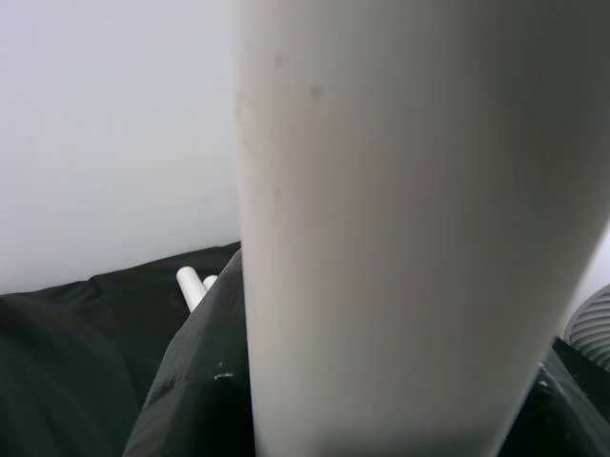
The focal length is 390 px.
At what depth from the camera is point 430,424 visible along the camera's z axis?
2.28 inches

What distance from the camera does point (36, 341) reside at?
38.5cm

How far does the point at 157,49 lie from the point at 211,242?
0.286 m

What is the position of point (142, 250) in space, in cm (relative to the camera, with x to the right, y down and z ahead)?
(-23.7, 3.2, 54.4)

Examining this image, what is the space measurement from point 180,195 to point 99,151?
122 millimetres

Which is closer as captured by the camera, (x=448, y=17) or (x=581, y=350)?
(x=448, y=17)

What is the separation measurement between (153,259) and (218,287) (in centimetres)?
52.7

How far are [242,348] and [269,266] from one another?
0.018 meters

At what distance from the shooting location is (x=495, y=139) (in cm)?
4.3

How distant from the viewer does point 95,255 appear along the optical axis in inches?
19.80

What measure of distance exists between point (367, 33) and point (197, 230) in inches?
22.72

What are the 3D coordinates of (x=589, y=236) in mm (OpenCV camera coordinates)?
(43, 1, 60)

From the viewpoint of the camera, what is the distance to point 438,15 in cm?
4.0

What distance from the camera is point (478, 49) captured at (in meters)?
0.040

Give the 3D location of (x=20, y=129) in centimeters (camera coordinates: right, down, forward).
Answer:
(-29.9, -10.2, 39.4)

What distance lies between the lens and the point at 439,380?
0.180ft

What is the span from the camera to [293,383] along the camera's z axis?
58mm

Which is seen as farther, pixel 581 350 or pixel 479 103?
pixel 581 350

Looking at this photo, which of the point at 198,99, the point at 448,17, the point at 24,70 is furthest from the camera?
the point at 198,99

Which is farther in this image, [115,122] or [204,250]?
[204,250]

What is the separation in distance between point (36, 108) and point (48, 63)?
1.85 inches

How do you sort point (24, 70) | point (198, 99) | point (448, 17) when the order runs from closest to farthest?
1. point (448, 17)
2. point (24, 70)
3. point (198, 99)

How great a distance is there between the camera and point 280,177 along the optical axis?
0.155 ft
